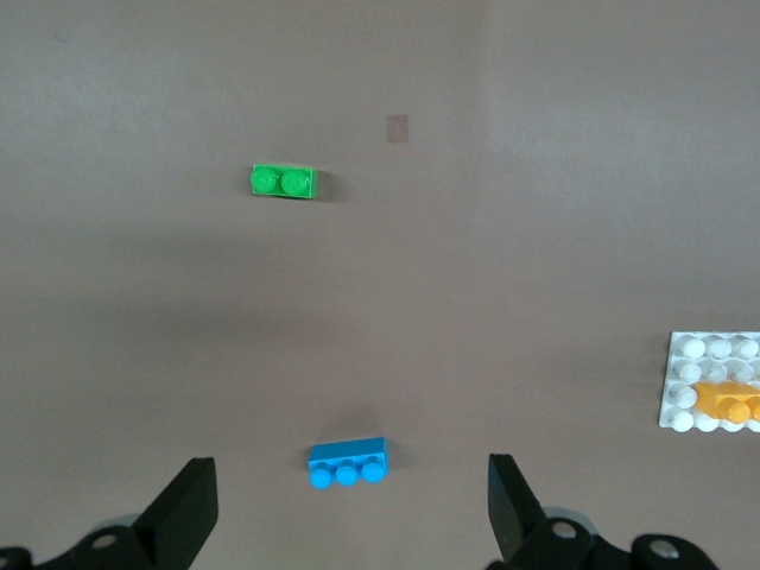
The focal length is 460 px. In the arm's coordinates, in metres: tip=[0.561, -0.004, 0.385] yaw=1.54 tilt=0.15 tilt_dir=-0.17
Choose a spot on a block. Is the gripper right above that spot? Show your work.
Block: pixel (344, 462)
Spot straight below the gripper: (381, 266)
Error right in the picture ~ -0.048 m
Error up in the picture ~ -0.233 m
Picture right, in the arm's axes = (cos(yaw), sin(yaw)) = (cos(1.54), sin(1.54)) = (0.031, 1.000)
Picture up, in the arm's axes = (-sin(yaw), cos(yaw)) = (-1.000, 0.031)
Move = error right * picture right + error up * picture up = -0.048 * (0.031, 1.000) + (-0.233) * (-1.000, 0.031) = (0.232, -0.055) m
New position = tip + move = (0.561, -0.004) + (0.232, -0.055) = (0.793, -0.059) m
Distance to move = sqrt(0.232**2 + (-0.055)**2) = 0.238 m
Lined up (within 0.02 m)? 0.238 >= 0.02, so no
